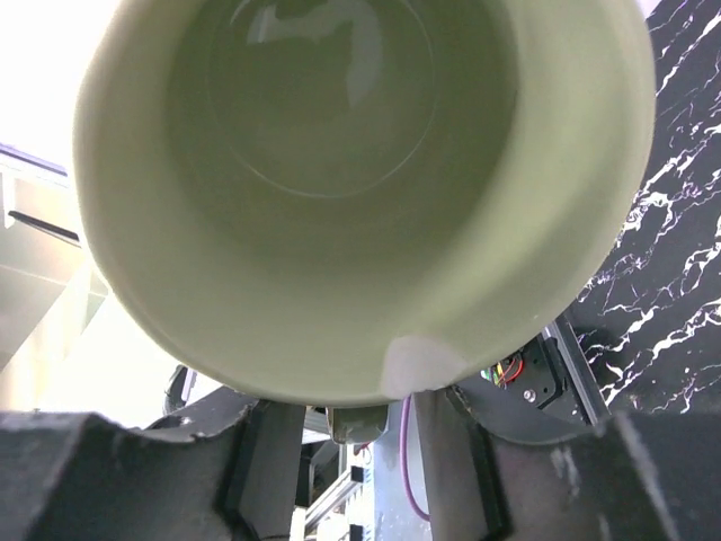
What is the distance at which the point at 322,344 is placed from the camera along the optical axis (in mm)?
102

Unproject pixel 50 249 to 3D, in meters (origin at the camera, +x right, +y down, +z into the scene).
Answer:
(-1.810, -0.148, 2.507)

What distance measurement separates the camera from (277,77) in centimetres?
11.8

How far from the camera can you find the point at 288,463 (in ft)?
0.328

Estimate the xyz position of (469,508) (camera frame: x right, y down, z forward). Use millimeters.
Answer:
(16, 35, 65)

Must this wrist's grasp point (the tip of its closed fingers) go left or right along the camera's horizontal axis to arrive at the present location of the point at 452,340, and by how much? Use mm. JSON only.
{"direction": "right", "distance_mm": 21}

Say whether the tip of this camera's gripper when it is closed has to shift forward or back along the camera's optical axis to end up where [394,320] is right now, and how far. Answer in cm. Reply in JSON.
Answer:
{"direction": "back", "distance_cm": 4.2}

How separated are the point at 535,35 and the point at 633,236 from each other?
0.449 metres

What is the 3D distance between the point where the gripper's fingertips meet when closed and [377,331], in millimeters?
44

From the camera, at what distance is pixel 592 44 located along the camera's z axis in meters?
0.069

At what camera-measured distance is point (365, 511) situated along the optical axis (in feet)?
2.578

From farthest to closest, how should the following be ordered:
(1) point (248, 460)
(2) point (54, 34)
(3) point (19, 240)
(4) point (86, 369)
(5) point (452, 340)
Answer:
(3) point (19, 240) → (4) point (86, 369) → (2) point (54, 34) → (5) point (452, 340) → (1) point (248, 460)

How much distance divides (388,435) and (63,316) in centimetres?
269.8

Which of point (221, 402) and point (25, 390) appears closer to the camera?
point (221, 402)

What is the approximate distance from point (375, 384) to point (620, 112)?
2.71 inches

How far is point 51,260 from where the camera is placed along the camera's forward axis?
2553mm

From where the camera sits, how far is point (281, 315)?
0.344 ft

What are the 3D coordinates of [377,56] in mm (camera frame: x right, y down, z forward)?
(4, -60, 121)

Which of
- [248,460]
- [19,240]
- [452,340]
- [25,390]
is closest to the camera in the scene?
[248,460]

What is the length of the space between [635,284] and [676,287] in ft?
0.139

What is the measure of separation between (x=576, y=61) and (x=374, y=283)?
2.59 inches

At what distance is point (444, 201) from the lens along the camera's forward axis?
11.9 cm

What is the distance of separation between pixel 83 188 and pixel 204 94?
0.053 m

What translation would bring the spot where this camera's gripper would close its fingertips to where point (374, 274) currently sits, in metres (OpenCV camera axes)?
(0.004, -0.020, -0.032)

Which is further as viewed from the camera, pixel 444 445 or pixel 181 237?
pixel 181 237

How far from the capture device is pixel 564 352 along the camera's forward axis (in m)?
0.488

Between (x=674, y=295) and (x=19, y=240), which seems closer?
(x=674, y=295)
